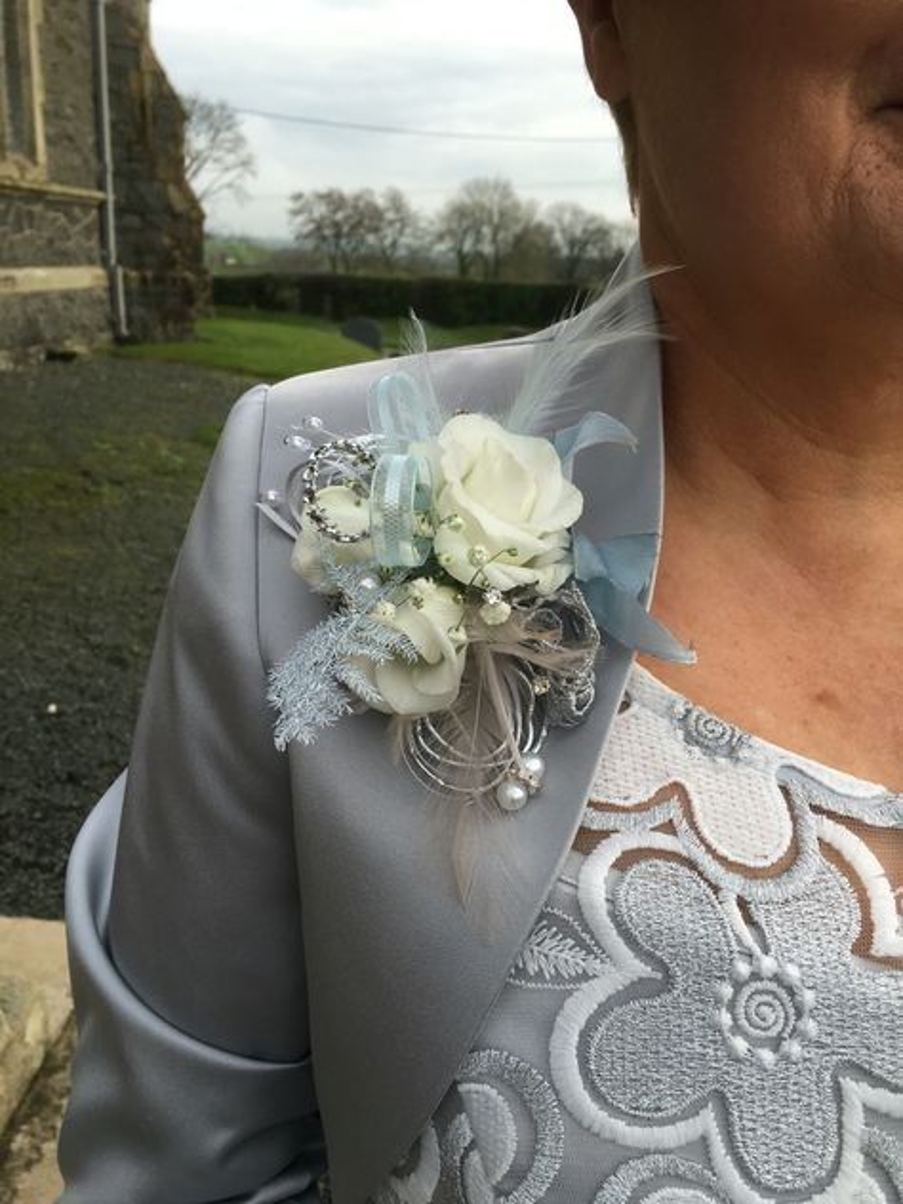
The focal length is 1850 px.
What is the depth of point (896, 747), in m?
0.705
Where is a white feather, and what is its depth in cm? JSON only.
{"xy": [574, 353], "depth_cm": 72.0}
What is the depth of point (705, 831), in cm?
67.7
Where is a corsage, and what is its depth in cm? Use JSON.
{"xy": [461, 570], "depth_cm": 67.0}
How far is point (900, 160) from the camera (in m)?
0.641
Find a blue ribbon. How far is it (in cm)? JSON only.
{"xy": [401, 469], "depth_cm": 67.3}
